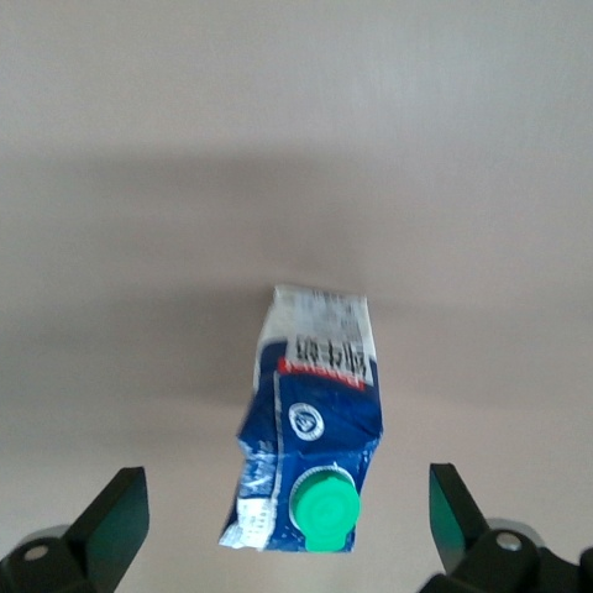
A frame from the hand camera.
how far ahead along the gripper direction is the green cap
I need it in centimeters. 4.9 centimetres
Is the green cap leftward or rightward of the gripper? right
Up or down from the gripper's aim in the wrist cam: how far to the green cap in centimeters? down by 4.1 centimetres
